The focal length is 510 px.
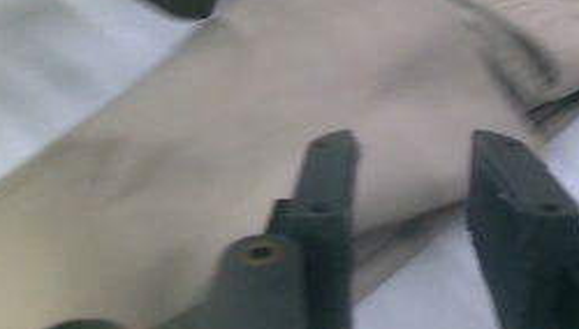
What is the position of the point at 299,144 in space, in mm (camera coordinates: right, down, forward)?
(4, -6, 149)

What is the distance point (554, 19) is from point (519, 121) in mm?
41

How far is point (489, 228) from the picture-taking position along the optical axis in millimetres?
81

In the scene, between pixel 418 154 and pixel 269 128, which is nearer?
pixel 418 154

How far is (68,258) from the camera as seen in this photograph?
6.03 inches

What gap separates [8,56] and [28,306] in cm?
12.4

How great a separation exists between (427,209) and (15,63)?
0.183 m

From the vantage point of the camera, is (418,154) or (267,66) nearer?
(418,154)

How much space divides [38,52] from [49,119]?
4.0 centimetres

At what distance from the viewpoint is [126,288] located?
0.140 meters

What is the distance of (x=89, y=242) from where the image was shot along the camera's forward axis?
15.4 centimetres

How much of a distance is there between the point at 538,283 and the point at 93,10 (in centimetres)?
21.6

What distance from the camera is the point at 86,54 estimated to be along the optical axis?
21.5cm

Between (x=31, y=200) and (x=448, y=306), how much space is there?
0.437ft

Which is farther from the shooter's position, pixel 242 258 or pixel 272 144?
pixel 272 144

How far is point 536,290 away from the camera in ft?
0.227

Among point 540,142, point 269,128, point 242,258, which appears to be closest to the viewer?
point 242,258

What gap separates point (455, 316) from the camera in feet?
0.409

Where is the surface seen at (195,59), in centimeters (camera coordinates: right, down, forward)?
(-3.1, -3.6, 17.7)

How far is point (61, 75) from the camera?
21.2cm

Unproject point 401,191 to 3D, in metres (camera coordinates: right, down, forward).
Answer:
(0.029, 0.007, 0.127)

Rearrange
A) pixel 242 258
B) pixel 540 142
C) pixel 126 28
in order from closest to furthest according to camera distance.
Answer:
pixel 242 258, pixel 540 142, pixel 126 28

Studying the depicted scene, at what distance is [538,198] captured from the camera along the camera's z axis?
72 millimetres
